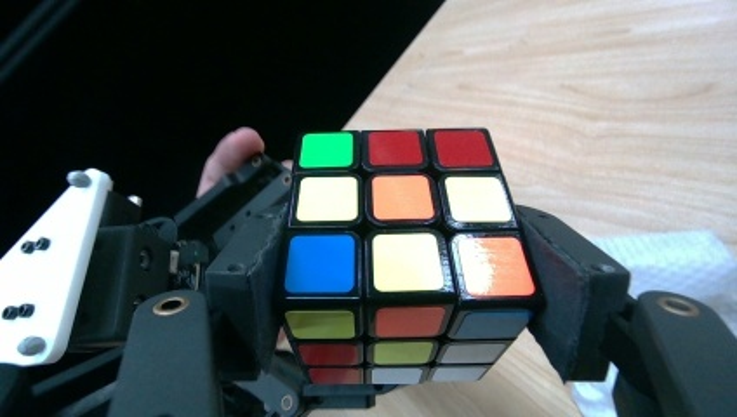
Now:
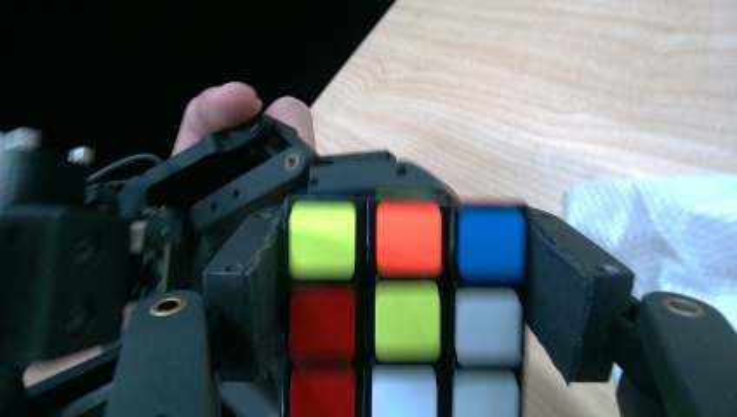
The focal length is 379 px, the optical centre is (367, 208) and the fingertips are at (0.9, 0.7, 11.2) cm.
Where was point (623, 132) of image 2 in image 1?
[570, 201]
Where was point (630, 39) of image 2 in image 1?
[566, 125]
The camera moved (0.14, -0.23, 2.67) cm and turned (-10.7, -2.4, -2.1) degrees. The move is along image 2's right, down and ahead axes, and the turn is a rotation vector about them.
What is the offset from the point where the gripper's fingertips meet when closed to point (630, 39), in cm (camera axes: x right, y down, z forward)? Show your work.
Same point in image 1: (566, 125)
Lens distortion: small
Corrected for the turn = (566, 125) rotated by (10.7, 2.4, 2.1) degrees = (604, 52)
Parallax in x = 604 - 630 = -26 px
Pixels from centre = 604 - 367 = 237 px
Depth = (focal length × move right - pixels from centre × move ahead) / parallax = (379 × 0.14 - 237 × 2.67) / (-26) = (53.06 - 632.79) / (-26) = -579.73 / (-26) = 22.3 cm
Right of the camera ≈ 15.6 cm
Down from the camera ≈ -10.1 cm
From the fingertips = (right, down, depth) - fingertips = (15.6, -10.1, 22.3) - (0.9, 0.7, 11.2) = (14.7, -10.8, 11.1) cm
If I closed now, would that point be between the fingertips? no
